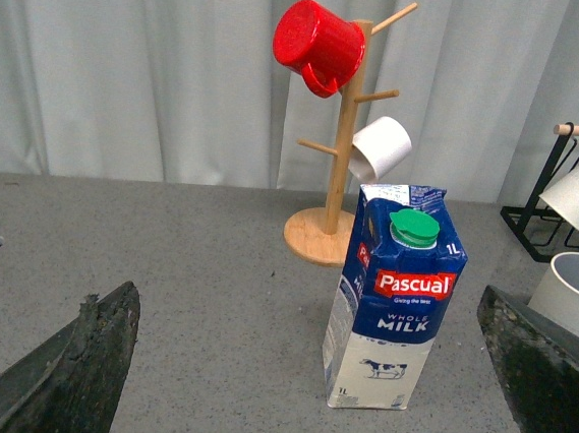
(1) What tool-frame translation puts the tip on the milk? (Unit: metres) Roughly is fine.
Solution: Right: 0.08 meters, down: 0.13 meters, forward: 0.14 meters
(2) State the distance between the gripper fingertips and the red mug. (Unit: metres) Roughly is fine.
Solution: About 0.34 meters
